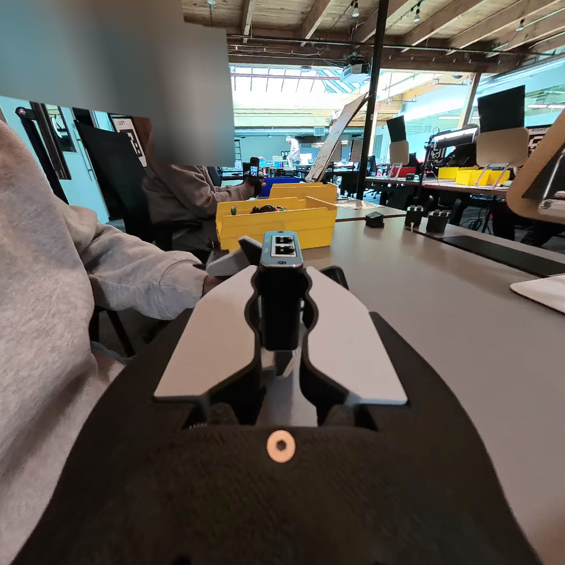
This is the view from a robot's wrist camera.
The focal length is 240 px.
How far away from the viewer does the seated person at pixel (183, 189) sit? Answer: about 99.2 cm
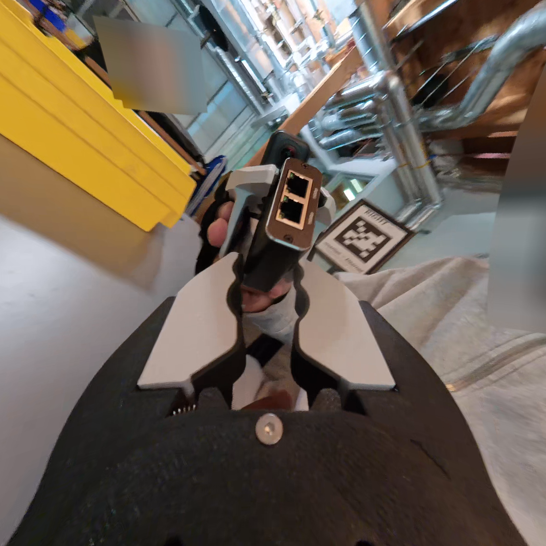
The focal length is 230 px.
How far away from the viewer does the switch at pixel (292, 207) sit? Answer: about 10.5 cm
